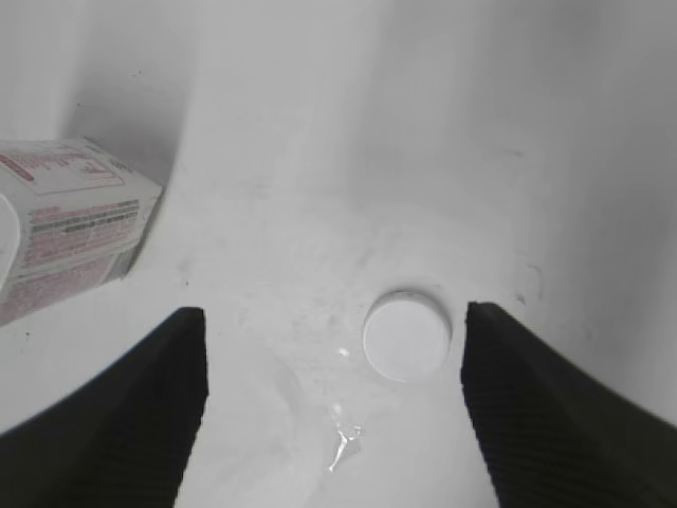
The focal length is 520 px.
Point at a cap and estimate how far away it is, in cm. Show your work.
Pixel: (406, 334)
Edges: (406, 289), (406, 382)
Size in the image = 382 - 289 = 93 px
Physical size ≈ 4.3 cm
Depth = focal length * physical size / size in the image = 520 * 4.3 / 93 = 24.0 cm
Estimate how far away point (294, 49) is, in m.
0.233
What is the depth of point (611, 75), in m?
0.210
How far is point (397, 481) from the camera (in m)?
0.253
